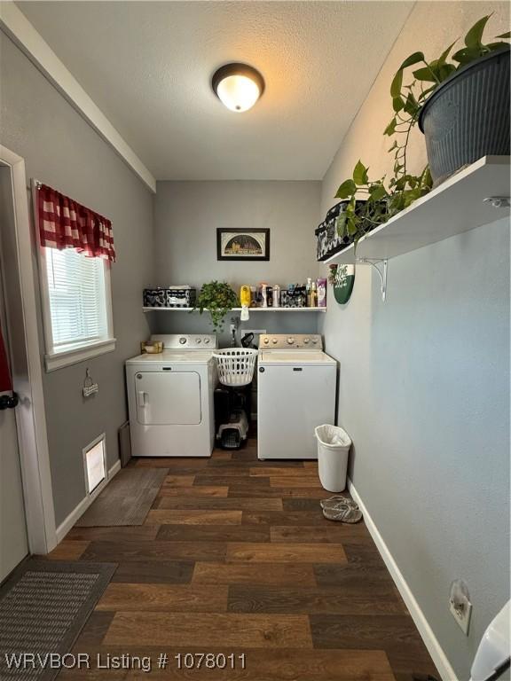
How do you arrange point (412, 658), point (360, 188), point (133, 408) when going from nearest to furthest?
1. point (412, 658)
2. point (360, 188)
3. point (133, 408)

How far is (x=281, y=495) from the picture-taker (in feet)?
6.63

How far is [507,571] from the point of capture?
760 millimetres

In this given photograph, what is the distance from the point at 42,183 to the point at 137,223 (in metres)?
1.28

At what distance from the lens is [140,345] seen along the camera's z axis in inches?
111

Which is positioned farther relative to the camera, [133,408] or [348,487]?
[133,408]

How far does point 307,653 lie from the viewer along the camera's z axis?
110 cm

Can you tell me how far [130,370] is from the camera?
7.95ft

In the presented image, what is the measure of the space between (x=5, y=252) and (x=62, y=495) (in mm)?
1367

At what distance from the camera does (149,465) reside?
95.2 inches

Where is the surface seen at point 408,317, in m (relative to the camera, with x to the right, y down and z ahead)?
(0.69, -0.10, 1.27)

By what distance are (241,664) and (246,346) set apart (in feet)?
7.86

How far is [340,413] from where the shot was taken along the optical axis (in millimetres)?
2314

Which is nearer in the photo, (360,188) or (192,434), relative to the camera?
(360,188)

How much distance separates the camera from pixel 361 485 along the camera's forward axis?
72.1 inches

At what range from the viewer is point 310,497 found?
200 centimetres

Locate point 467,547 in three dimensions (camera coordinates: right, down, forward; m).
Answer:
(0.69, 0.67, 0.91)

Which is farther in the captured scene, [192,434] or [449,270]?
[192,434]

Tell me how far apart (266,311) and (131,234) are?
5.03 feet

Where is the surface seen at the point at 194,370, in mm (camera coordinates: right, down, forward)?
(-523, 256, 2414)

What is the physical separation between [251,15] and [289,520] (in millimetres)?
2706

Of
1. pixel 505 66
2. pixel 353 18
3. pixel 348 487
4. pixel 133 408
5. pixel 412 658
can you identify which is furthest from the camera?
pixel 133 408

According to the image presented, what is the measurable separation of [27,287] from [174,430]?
1.57 m
